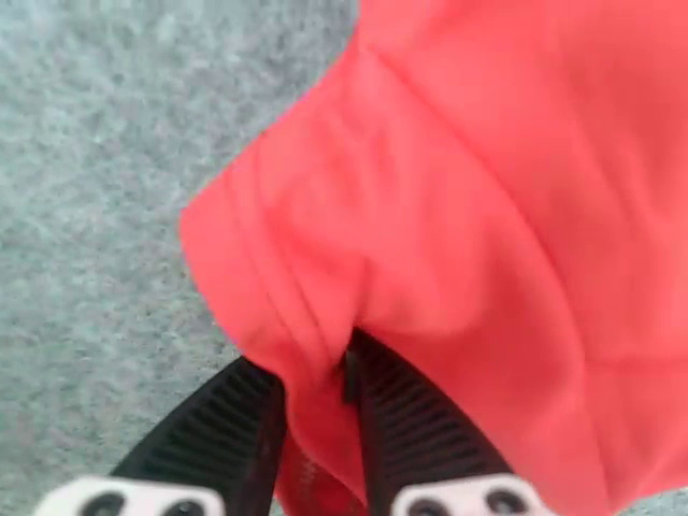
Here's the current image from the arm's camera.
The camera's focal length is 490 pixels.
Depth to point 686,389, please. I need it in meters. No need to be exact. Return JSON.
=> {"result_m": 0.15}
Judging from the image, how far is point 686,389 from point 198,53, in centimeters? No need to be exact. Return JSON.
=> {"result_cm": 16}
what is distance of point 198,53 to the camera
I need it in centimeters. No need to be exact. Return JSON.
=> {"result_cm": 10}
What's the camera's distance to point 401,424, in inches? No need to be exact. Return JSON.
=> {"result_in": 4}
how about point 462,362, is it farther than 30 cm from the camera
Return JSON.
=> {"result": false}
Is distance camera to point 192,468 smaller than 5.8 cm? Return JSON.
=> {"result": false}
